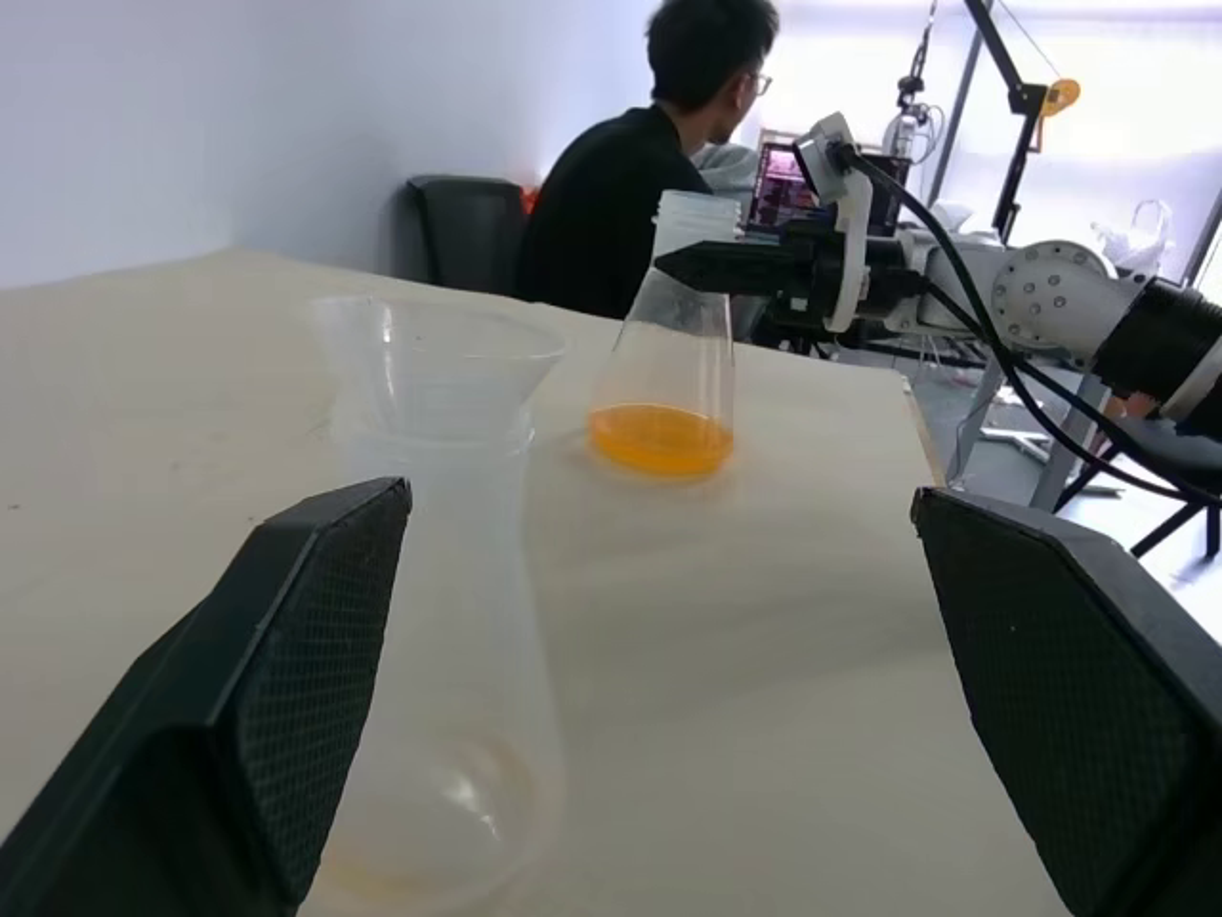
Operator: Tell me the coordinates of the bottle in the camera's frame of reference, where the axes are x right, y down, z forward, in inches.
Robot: [1.2, -1.5, 17.1]
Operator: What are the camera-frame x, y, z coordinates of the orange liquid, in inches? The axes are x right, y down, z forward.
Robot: [0.8, -0.5, 17.5]
